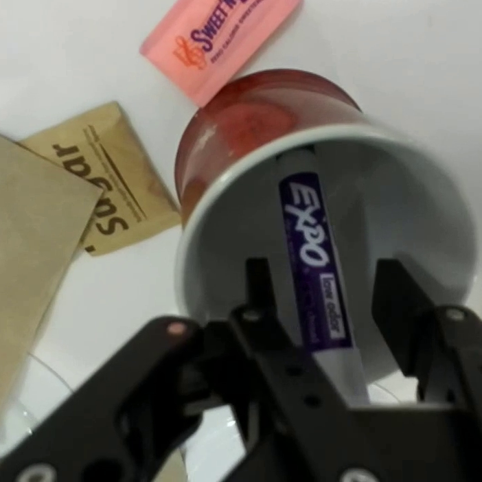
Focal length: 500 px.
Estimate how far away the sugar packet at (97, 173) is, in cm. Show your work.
True size: about 6.3 cm
Endpoints: (68, 119), (136, 243)
Size in pixels = sqrt((136 - 68)^2 + (243 - 119)^2) = 141 px
Distance from the camera = focal length * true size / size in pixels = 500 * 6.3 / 141 = 22.3 cm
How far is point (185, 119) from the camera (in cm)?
21.4
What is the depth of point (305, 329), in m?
0.16
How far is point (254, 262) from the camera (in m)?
0.16
